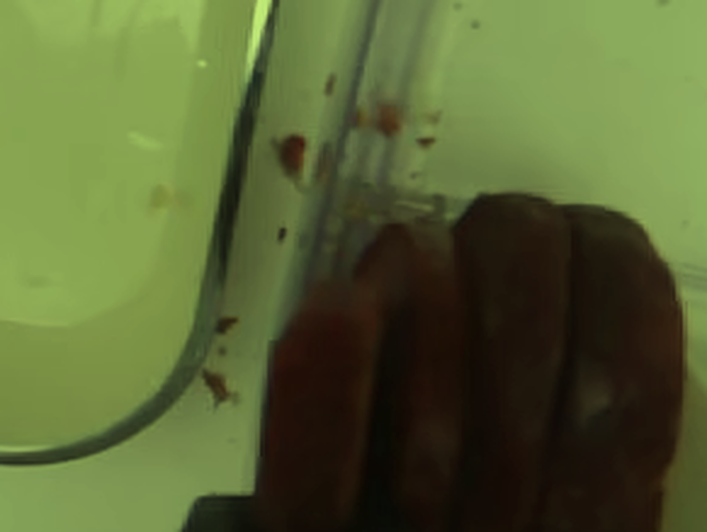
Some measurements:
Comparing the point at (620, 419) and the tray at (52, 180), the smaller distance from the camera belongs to the point at (620, 419).
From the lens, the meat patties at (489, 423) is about 0.13 m away.
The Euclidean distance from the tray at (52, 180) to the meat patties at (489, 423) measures 0.08 m.
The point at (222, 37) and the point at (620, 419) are 0.08 m apart.
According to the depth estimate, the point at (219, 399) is 0.19 m from the camera.
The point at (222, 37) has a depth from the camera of 0.16 m.
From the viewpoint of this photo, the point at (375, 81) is 0.17 m away.
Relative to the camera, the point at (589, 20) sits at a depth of 0.17 m.
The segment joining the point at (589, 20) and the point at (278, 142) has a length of 0.05 m.
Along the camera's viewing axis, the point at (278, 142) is 0.17 m out.
